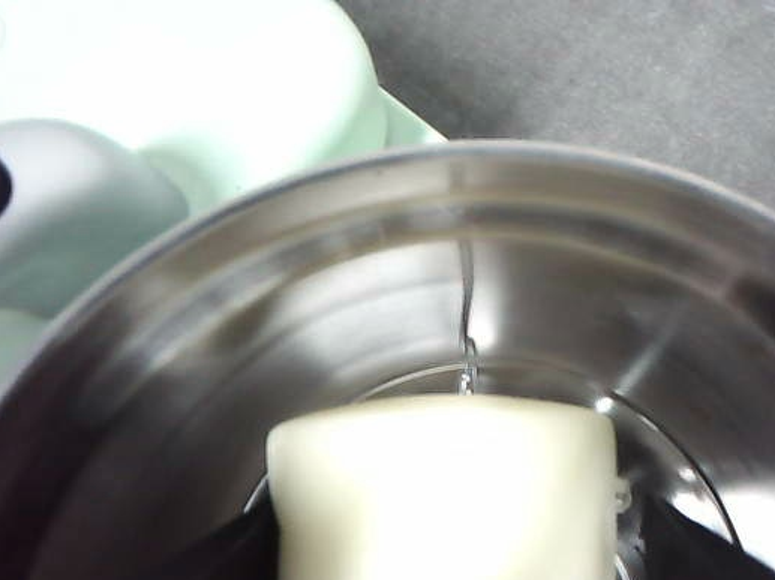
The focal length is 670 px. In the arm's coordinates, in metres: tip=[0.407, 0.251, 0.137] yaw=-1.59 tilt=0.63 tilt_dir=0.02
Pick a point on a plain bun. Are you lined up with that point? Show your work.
Plain bun: pixel (442, 510)
Going straight down, the gripper lands at: (467, 519)
Error right in the image: about -0.003 m
Error up in the image: about 0.001 m
Image right, in the arm's axes = (cos(yaw), sin(yaw)) = (cos(-1.59), sin(-1.59)) = (-0.019, -1.000)
Image up, in the arm's axes = (-sin(yaw), cos(yaw)) = (1.000, -0.019)
Move = error right * image right + error up * image up = -0.003 * (-0.019, -1.000) + 0.001 * (1.000, -0.019) = (0.001, 0.003) m
New position = tip + move = (0.407, 0.251) + (0.001, 0.003) = (0.408, 0.254) m
Length of the move = sqrt(0.001^2 + 0.003^2) = 0.003 m
Lined up (within 0.02 m)? 0.003 < 0.02, so yes
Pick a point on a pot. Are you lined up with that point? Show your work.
Pot: pixel (570, 255)
Going straight down, the gripper lands at: (467, 519)
Error right in the image: about 0.016 m
Error up in the image: about 0.039 m
Image right, in the arm's axes = (cos(yaw), sin(yaw)) = (cos(-1.59), sin(-1.59)) = (-0.019, -1.000)
Image up, in the arm's axes = (-sin(yaw), cos(yaw)) = (1.000, -0.019)
Move = error right * image right + error up * image up = 0.016 * (-0.019, -1.000) + 0.039 * (1.000, -0.019) = (0.039, -0.017) m
New position = tip + move = (0.407, 0.251) + (0.039, -0.017) = (0.446, 0.234) m
Length of the move = sqrt(0.039^2 + (-0.017)^2) = 0.043 m
Lined up (within 0.02 m)? 0.043 >= 0.02, so no
